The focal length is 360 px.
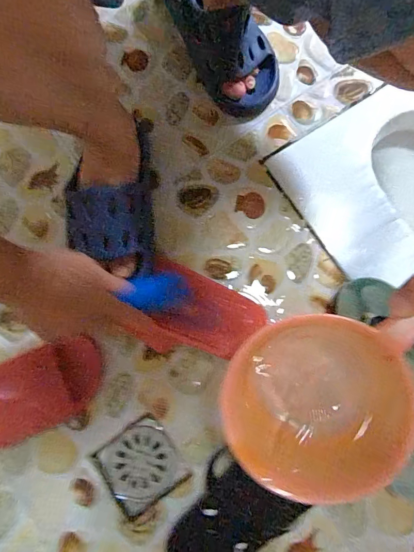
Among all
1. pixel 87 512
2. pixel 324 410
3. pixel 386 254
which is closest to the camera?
pixel 324 410

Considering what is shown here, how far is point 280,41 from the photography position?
0.636 m

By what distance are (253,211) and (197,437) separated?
12.48 inches

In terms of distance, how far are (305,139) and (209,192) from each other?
167 millimetres

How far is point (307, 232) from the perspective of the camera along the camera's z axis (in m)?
0.510

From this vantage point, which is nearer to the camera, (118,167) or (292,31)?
(118,167)

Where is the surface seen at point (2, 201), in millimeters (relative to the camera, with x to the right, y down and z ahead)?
(-294, -107, 516)

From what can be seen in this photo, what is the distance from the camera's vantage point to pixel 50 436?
46.1 centimetres

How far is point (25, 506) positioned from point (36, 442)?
7.4 centimetres

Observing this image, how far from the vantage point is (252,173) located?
52.9 centimetres

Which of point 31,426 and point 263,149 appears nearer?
point 31,426

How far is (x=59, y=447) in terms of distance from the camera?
46.0 cm

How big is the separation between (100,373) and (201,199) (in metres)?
0.277

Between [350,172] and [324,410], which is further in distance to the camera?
[350,172]

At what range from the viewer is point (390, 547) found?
0.434m

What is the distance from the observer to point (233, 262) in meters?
0.506

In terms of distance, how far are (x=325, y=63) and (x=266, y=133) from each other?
156 mm

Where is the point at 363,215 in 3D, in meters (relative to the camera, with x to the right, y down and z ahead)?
(0.227, -0.087, 0.522)

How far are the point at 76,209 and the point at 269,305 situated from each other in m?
0.286

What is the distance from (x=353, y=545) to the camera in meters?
0.439

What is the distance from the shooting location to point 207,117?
1.785 ft

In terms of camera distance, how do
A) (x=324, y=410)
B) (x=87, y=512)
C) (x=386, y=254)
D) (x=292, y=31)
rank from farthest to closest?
1. (x=292, y=31)
2. (x=386, y=254)
3. (x=87, y=512)
4. (x=324, y=410)

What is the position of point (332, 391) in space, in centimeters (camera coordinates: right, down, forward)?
(11.6, 10.7, 33.3)
